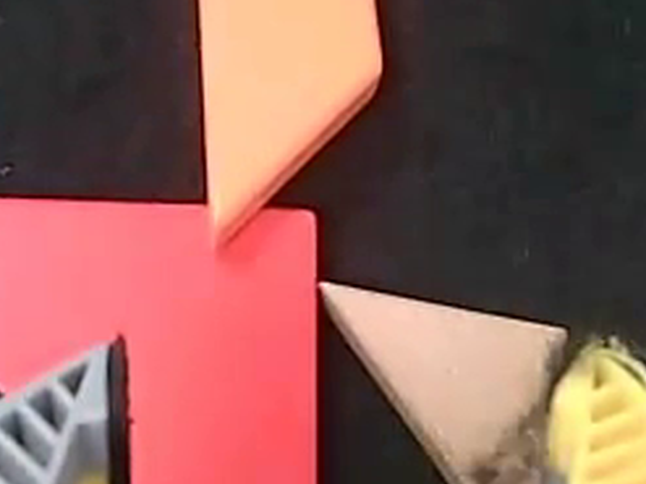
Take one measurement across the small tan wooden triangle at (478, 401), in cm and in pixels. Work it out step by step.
Actual span ≈ 2.5 cm
Opposite edges: (421, 443), (565, 339)
Span in pixels = √((565 - 421)² + (443 - 339)²) = 178 px
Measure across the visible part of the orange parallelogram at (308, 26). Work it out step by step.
Actual span ≈ 2.6 cm
Opposite edges: (199, 33), (377, 22)
Span in pixels = √((377 - 199)² + (33 - 22)²) = 178 px
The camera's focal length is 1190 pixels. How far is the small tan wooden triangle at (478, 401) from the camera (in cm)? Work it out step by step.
Distance = focal length · actual span / span in pixels = 1190 · 2.5 / 178 = 16.7 cm
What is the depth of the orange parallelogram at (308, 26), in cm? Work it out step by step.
Distance = focal length · actual span / span in pixels = 1190 · 2.6 / 178 = 17.4 cm
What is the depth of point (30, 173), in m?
0.177
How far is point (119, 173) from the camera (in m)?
0.177
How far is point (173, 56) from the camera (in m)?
0.182
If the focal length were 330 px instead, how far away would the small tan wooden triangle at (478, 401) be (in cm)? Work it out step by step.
Distance = focal length · actual span / span in pixels = 330 · 2.5 / 178 = 4.6 cm
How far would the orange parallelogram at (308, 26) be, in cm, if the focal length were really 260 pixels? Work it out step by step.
Distance = focal length · actual span / span in pixels = 260 · 2.6 / 178 = 3.8 cm
